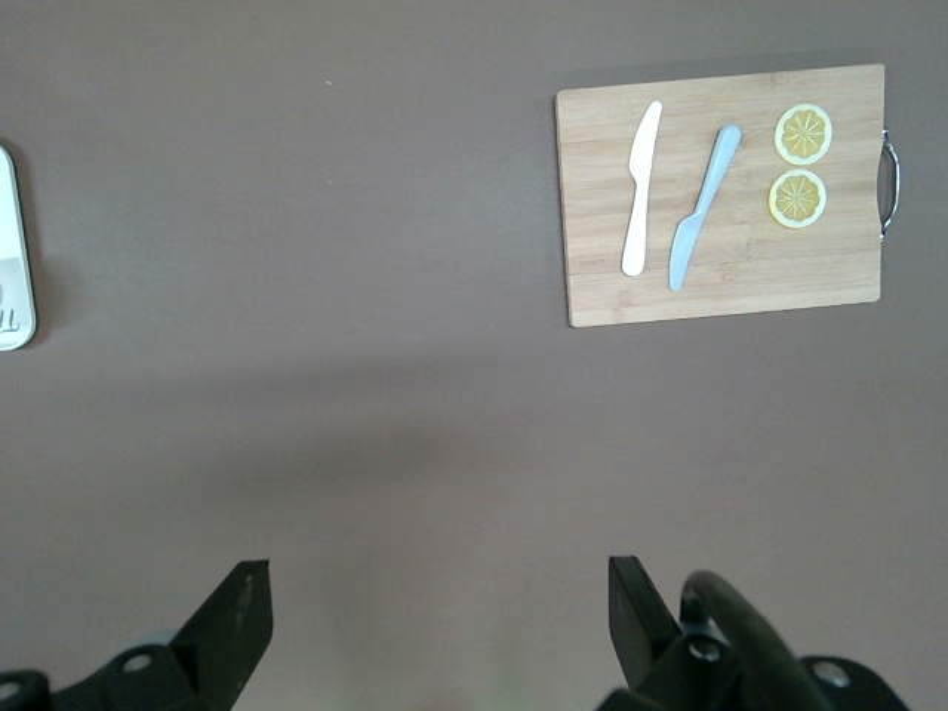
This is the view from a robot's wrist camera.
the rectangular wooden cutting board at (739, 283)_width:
32.9 cm.
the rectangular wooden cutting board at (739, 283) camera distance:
60.1 cm.
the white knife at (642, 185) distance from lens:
58.5 cm.
